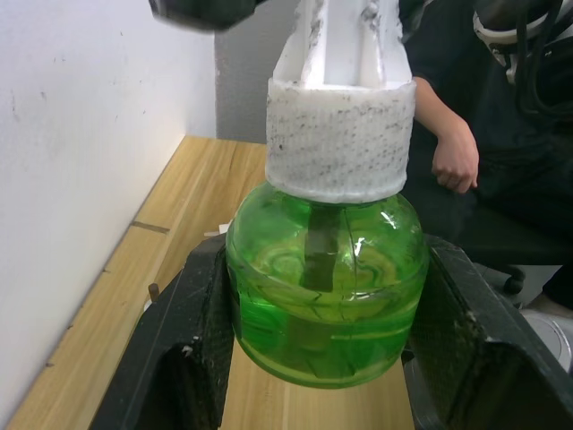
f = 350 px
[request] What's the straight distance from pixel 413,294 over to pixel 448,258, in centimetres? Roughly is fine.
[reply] about 1 cm
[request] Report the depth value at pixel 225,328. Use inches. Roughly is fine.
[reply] about 3 in
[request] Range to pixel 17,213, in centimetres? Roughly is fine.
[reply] about 23 cm
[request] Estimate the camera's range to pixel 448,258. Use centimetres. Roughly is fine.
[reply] about 7 cm
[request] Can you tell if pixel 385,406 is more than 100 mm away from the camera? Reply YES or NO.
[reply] YES
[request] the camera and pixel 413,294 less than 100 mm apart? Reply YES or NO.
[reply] YES
